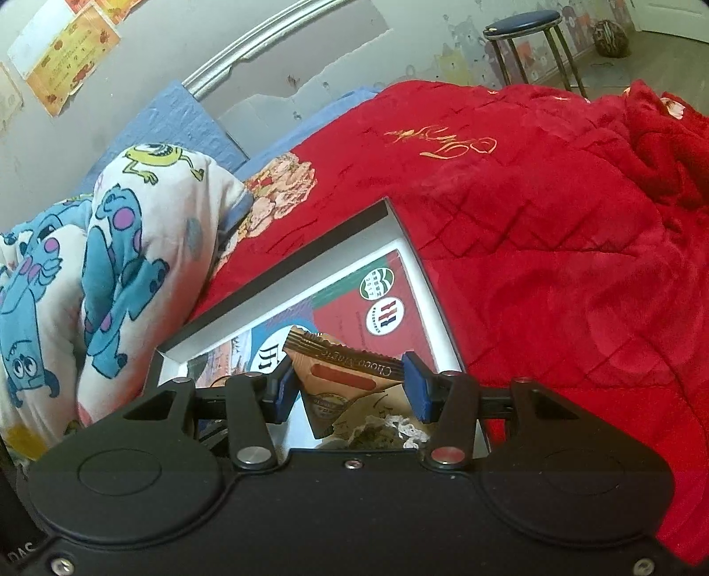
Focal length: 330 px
Give me the range from the camera to the spot at column 426, row 29.
Answer:
98.2 cm
Give me the range from the camera to the spot at column 99, row 124.
Answer:
80.4 cm
Give me the range from the camera to the spot at column 187, row 359.
Answer:
34.7 cm
Give me the range from the camera to the spot at column 527, row 273.
Answer:
18.3 cm
